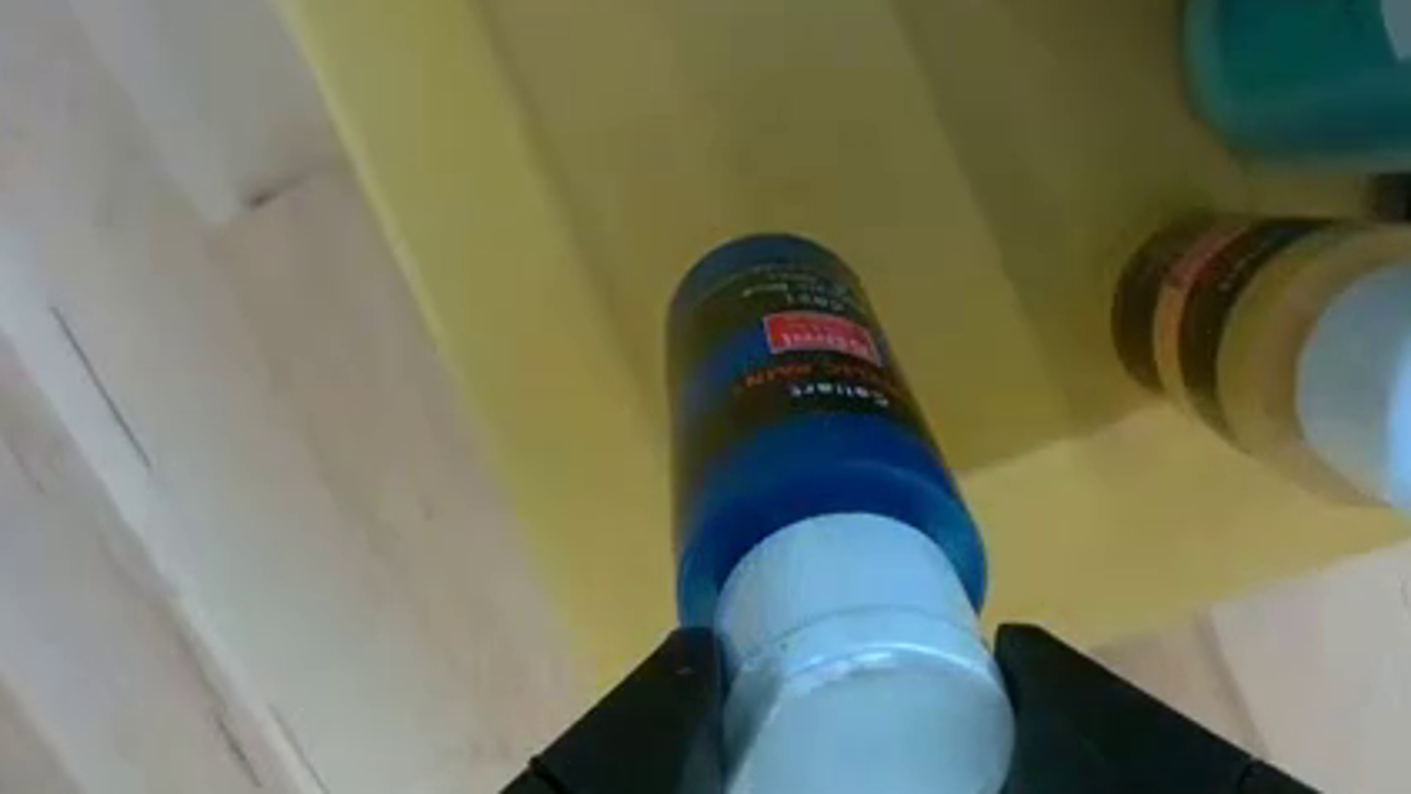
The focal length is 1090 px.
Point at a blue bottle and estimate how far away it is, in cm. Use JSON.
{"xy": [832, 545], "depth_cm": 10.7}
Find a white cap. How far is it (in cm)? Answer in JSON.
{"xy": [868, 718], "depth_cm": 9.5}
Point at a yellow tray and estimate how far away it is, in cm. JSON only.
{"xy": [638, 78], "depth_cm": 19.2}
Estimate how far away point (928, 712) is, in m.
0.10
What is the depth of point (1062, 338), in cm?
20.2
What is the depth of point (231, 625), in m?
0.22
